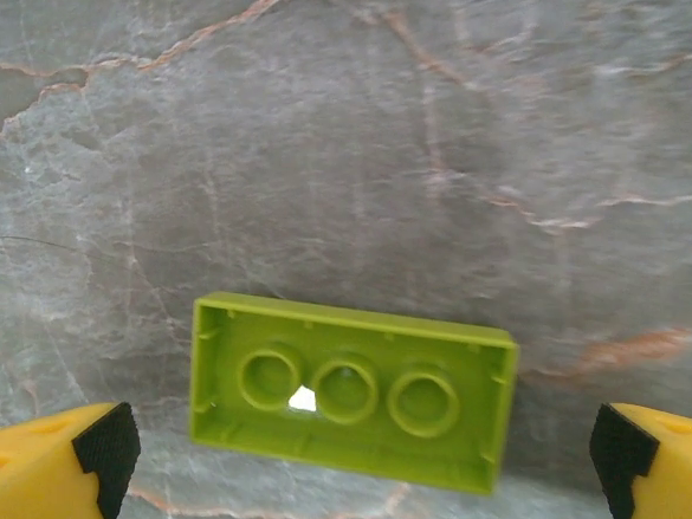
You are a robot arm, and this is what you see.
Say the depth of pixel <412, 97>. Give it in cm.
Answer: 9.5 cm.
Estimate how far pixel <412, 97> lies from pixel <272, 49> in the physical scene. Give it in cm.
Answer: 3.2 cm.
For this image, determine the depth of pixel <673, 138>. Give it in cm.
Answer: 8.8 cm.
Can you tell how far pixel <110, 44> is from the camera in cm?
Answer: 10.5 cm.
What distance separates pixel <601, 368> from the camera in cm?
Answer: 9.6 cm.
